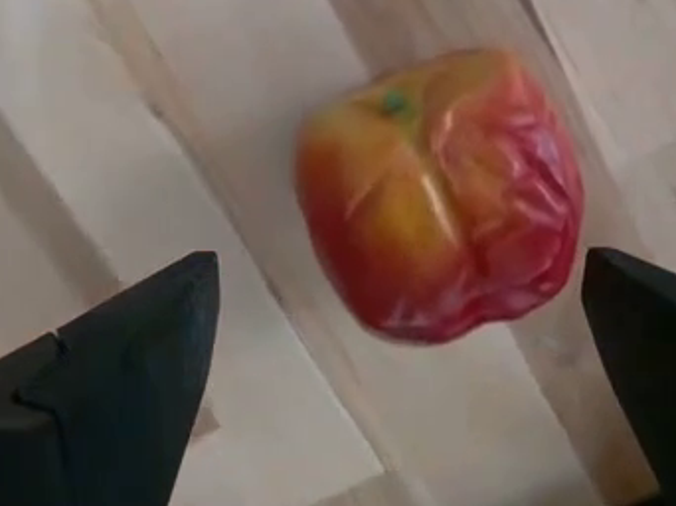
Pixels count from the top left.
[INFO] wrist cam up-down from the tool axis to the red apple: Up: 0.9 centimetres.
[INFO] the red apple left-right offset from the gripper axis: Right: 0.5 centimetres.
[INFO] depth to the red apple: 11.8 centimetres.
